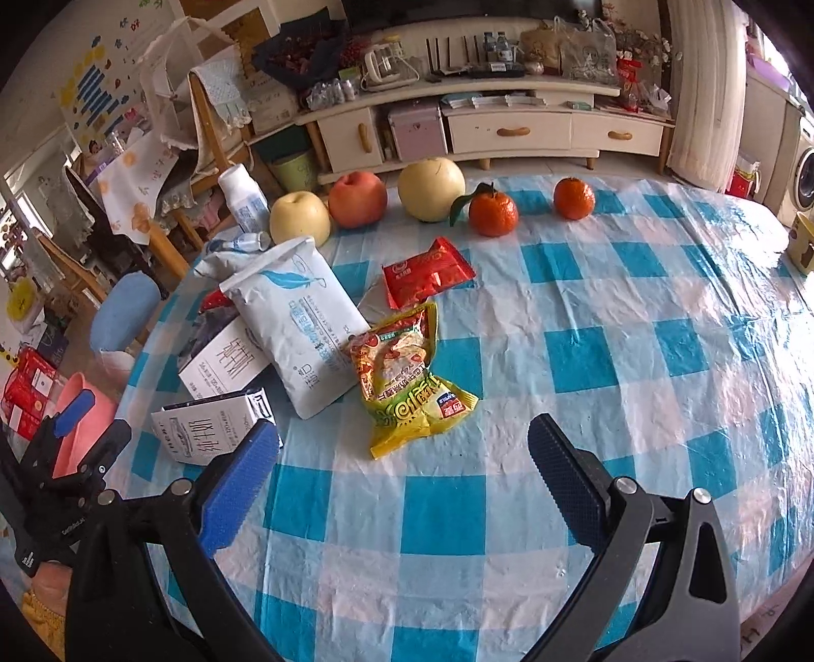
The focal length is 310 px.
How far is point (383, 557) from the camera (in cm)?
17.0
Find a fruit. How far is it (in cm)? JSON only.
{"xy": [357, 198], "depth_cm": 34.9}
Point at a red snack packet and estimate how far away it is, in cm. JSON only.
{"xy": [425, 274], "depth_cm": 27.4}
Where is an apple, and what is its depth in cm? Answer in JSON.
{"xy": [298, 215], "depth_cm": 33.7}
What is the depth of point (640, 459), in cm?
16.2
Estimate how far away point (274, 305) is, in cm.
23.9
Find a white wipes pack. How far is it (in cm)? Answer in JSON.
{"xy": [289, 297], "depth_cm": 24.3}
